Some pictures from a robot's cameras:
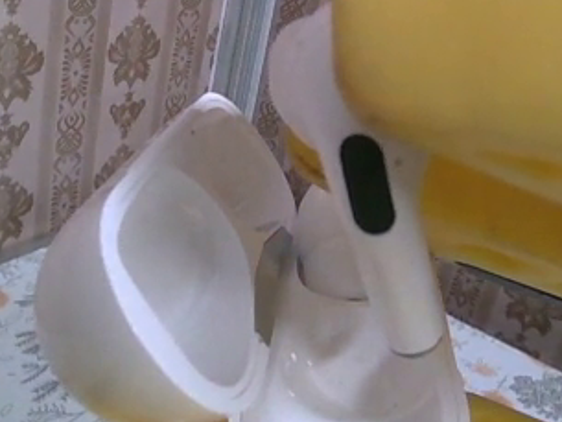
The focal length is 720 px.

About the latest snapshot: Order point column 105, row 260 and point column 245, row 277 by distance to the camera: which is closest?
Point column 105, row 260.
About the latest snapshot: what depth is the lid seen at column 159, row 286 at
60 millimetres.
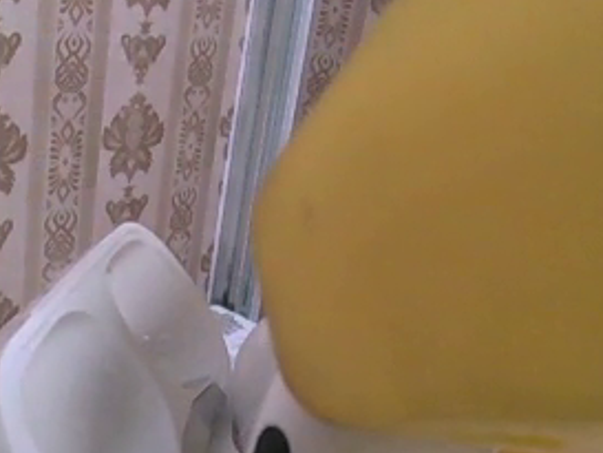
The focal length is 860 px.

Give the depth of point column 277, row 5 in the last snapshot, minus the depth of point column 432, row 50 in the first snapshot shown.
739 millimetres.
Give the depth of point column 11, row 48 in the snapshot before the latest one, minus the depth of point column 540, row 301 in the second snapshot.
557 millimetres.
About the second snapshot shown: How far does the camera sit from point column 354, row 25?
764 millimetres.
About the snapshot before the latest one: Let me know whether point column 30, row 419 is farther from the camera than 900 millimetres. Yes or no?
No.
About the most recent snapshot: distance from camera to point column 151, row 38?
699 millimetres.
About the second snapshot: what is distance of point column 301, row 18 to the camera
780 millimetres.
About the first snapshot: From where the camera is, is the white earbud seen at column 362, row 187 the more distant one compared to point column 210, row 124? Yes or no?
No.
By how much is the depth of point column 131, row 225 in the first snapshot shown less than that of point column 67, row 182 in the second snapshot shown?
611 millimetres.
